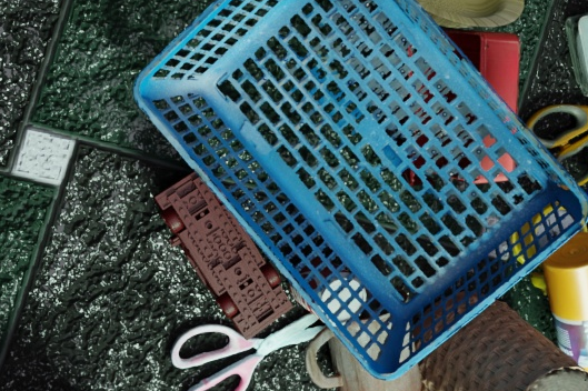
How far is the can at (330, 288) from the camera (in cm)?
102.2
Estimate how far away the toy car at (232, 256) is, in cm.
98.8
